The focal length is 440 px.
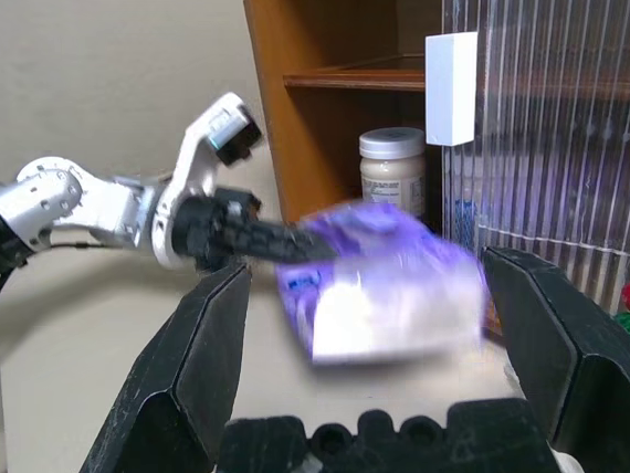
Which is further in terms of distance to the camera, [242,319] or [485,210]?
[485,210]

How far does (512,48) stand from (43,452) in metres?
0.310

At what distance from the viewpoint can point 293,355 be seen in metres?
0.275

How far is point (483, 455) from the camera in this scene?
56 mm

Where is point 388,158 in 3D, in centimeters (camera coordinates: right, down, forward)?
(5.5, -5.9, 32.8)

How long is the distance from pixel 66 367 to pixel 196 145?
17.0 cm

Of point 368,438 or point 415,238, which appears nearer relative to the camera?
point 368,438

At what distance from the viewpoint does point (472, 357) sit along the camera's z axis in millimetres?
269

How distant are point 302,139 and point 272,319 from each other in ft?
0.622

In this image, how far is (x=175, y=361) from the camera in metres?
0.071

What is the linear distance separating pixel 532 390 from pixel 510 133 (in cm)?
17.7

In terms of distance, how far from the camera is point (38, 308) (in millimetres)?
344

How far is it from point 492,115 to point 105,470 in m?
0.227

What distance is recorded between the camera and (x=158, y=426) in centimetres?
6.6

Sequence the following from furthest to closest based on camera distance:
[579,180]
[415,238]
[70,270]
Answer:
[70,270] → [415,238] → [579,180]

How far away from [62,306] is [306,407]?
9.11 inches

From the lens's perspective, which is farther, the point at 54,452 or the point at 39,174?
the point at 39,174

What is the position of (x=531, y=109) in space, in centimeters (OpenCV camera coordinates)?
(10.8, -6.3, 21.7)

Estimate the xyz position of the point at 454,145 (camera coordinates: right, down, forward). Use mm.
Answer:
(78, -51, 242)

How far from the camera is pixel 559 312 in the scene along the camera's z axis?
0.247 feet

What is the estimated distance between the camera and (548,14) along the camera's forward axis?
19.9cm

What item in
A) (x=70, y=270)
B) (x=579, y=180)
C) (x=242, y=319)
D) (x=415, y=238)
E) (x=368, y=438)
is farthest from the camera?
(x=70, y=270)

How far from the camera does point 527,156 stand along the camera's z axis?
0.224 m
